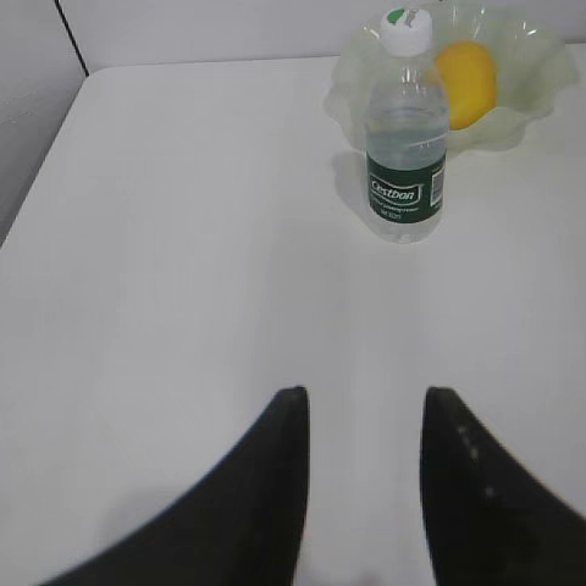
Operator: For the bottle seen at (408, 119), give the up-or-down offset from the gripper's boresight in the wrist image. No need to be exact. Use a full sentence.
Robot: Looking through the wrist camera, the vertical separation between the gripper's forward line and the bottle seen at (408, 119) is 1 inch up.
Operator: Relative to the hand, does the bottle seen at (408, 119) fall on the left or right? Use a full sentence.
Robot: From the hand's current position, the bottle seen at (408, 119) is to the right.
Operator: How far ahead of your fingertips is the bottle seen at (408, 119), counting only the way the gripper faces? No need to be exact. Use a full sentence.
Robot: The forward offset of the bottle seen at (408, 119) from the gripper's fingertips along the approach axis is 12 inches.
